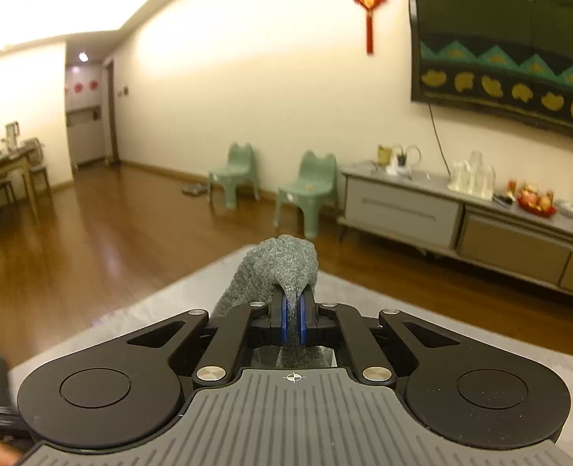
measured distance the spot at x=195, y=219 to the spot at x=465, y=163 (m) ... 2.0
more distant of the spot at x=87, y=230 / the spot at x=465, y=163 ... spot at x=87, y=230
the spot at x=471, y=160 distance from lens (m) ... 1.2
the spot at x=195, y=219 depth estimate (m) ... 2.3
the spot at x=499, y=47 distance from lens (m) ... 0.9
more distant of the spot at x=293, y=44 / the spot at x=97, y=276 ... spot at x=293, y=44
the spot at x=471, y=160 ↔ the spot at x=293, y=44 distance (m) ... 1.6
